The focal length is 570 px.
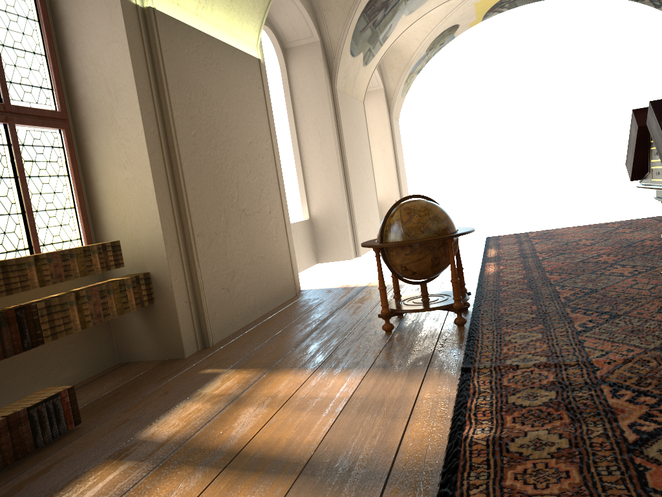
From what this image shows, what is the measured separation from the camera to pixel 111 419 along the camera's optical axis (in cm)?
477

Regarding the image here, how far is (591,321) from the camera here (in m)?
5.41

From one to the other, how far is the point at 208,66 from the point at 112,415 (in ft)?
15.9

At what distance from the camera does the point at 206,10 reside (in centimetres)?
776

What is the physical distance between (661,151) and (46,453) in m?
5.58

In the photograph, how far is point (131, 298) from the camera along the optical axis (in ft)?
20.1

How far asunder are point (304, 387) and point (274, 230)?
473cm

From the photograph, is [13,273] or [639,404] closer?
[639,404]

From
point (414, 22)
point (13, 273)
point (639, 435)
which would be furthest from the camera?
point (414, 22)

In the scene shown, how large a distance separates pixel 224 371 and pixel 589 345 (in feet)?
11.1

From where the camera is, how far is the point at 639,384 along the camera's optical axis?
149 inches

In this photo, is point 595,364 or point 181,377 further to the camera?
point 181,377

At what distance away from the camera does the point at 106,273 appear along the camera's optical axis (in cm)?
666

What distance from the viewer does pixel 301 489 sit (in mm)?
3121

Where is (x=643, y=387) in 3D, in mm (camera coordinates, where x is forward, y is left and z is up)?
(3713, -2025, -828)

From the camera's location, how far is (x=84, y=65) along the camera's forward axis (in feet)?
20.9

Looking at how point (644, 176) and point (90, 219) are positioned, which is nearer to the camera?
point (644, 176)

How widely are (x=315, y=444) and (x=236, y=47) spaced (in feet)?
22.1

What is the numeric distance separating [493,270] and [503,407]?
5704 millimetres

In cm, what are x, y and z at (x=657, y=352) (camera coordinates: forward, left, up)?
(433, -247, -70)

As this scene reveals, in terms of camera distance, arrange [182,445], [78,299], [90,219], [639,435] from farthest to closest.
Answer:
[90,219]
[78,299]
[182,445]
[639,435]

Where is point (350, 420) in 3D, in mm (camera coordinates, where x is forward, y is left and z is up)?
(3977, -137, -1116)

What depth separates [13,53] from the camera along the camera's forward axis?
5.80 m
